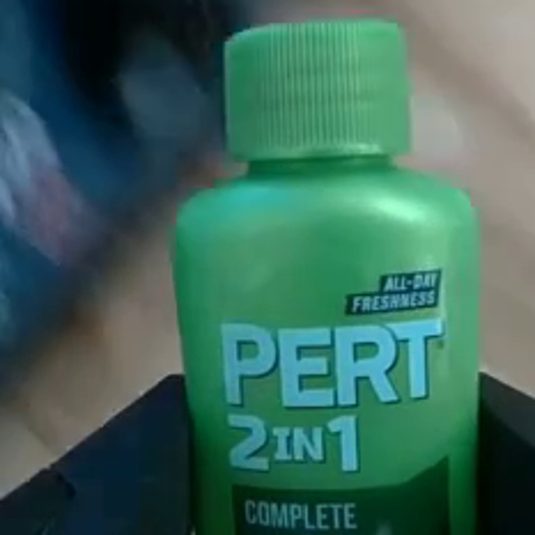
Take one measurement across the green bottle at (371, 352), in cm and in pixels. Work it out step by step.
Actual span ≈ 3.5 cm
Edges: (184, 352), (478, 352)
Span in the image = 478 − 184 = 294 px
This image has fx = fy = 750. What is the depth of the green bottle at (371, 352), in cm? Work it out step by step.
Depth = focal length × actual span ÷ span in the image = 750 × 3.5 ÷ 294 = 8.9 cm
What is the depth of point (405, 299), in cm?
8.3
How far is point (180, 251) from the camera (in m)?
0.090
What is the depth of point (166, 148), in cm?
18.2
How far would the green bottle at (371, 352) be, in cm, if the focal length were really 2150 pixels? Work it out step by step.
Depth = focal length × actual span ÷ span in the image = 2150 × 3.5 ÷ 294 = 25.6 cm
